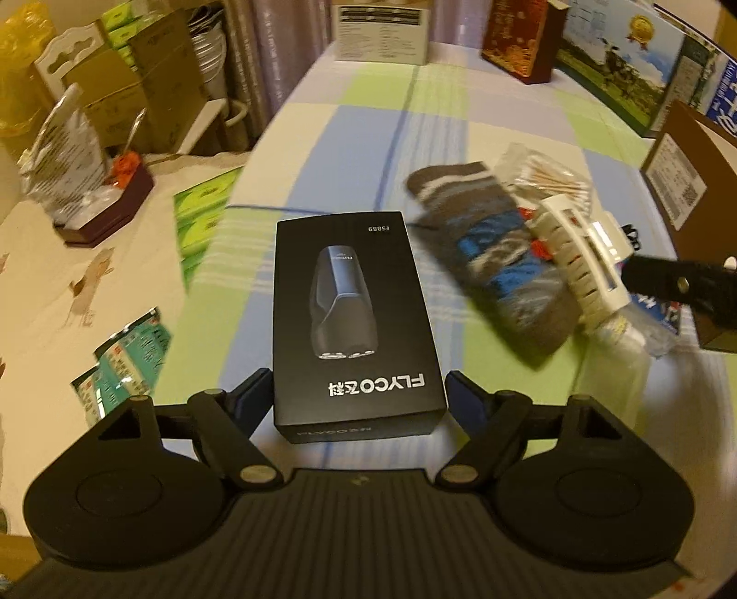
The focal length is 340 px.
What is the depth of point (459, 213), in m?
0.201
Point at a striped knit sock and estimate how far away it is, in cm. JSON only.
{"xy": [498, 263], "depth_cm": 18.8}
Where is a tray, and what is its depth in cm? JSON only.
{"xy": [106, 208], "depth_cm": 60.9}
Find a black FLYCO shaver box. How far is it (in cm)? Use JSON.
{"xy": [359, 318], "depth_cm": 15.9}
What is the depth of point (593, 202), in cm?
27.8
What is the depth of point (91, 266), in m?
0.605
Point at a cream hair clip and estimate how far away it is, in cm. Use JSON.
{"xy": [585, 258], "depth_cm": 17.8}
